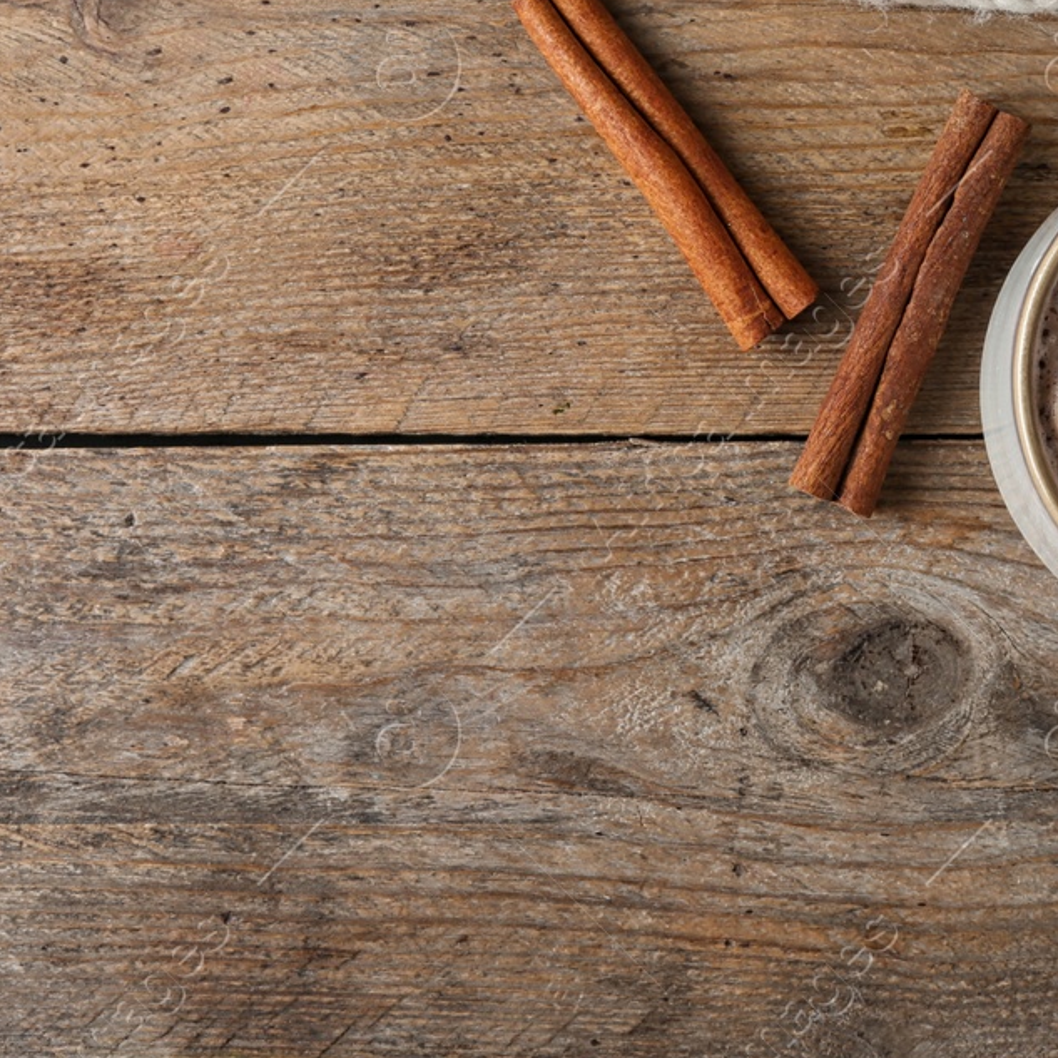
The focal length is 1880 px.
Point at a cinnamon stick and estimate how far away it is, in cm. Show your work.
Position in the image: (890, 305)
Edge pixels: (809, 492), (975, 96)
Size in pixels = √((975 - 809)² + (492 - 96)²) = 429 px
Actual size ≈ 7.6 cm
Distance = focal length · actual size / size in pixels = 1880 · 7.6 / 429 = 33.3 cm
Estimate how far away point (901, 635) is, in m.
0.340
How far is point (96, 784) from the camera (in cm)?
33.6
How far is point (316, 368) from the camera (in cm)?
34.1
